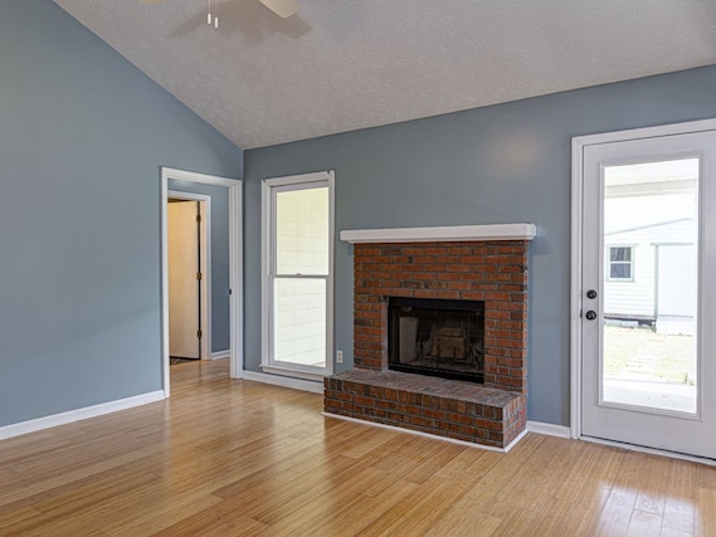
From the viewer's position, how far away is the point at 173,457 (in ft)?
10.6

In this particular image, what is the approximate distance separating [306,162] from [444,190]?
1545 millimetres

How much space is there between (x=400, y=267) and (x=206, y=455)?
2.05 meters

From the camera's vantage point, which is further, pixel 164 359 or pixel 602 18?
pixel 164 359

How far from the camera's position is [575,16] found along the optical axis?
287 cm

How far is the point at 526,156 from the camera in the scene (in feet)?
12.1

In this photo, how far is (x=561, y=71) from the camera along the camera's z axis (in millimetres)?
3314

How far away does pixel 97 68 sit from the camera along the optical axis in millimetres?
4104

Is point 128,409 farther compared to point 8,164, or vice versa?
point 128,409

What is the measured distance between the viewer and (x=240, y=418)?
13.2ft

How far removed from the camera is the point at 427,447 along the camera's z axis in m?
3.39

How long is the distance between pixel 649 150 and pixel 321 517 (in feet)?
9.80

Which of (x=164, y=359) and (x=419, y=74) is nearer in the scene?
(x=419, y=74)

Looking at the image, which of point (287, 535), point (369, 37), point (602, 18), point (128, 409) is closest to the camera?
point (287, 535)

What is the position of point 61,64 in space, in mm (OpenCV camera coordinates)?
(-2281, -1567, 3882)

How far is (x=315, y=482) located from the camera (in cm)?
284

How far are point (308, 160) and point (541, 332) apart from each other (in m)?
2.70

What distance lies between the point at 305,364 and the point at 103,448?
201 cm

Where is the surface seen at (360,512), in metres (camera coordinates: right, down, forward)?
(0.01, 1.22, 2.50)

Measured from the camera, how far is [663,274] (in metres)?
3.19

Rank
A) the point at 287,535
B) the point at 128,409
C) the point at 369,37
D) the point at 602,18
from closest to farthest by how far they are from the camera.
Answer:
1. the point at 287,535
2. the point at 602,18
3. the point at 369,37
4. the point at 128,409

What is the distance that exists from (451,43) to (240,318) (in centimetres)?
350

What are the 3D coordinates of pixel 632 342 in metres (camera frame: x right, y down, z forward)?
(1.84, 0.50, 3.31)
